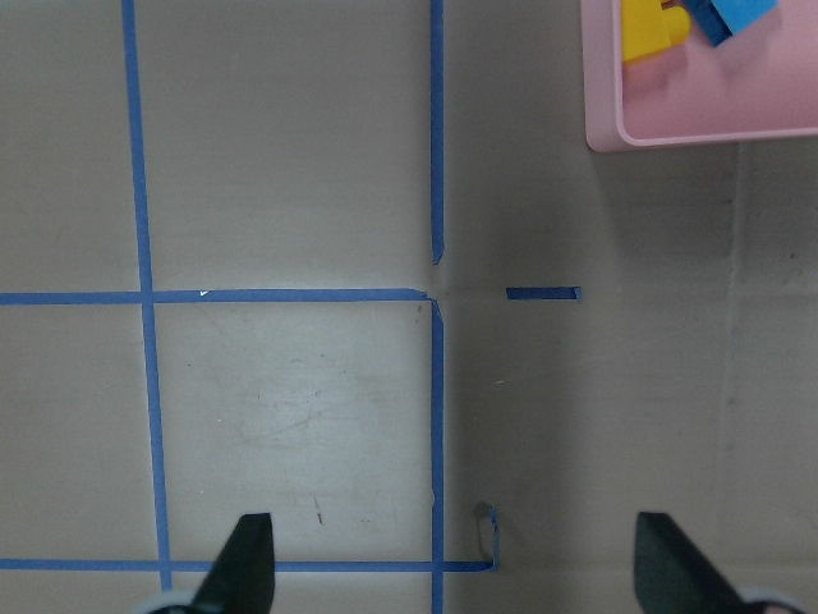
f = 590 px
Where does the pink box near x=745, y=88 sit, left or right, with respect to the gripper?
Right.
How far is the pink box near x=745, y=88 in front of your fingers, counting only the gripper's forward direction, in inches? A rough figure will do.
13 inches.
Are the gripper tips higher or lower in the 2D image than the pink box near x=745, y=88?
Lower.
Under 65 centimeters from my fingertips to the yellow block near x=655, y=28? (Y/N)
Y.
